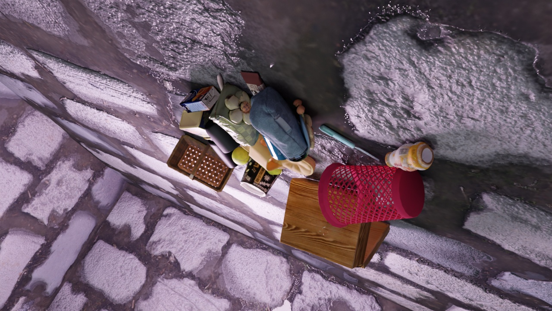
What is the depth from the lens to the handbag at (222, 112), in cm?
106.4
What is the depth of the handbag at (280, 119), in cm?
96.9
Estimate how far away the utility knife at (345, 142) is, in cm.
101.8
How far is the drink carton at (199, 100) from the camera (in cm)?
114.2
